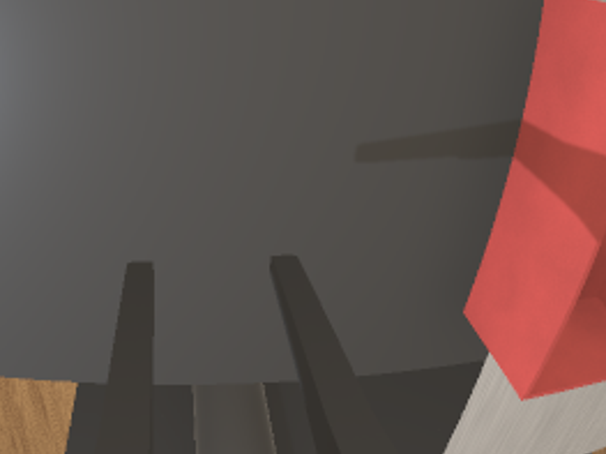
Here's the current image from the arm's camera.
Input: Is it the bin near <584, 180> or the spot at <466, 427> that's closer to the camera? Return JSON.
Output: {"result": "bin near <584, 180>"}
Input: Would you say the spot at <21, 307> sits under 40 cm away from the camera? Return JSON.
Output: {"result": true}
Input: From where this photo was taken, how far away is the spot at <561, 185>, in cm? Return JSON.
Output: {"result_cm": 17.6}
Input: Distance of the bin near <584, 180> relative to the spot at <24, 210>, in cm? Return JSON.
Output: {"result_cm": 19.2}
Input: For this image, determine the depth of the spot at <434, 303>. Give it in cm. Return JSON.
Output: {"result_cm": 23.1}
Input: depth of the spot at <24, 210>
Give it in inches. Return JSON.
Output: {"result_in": 6.6}
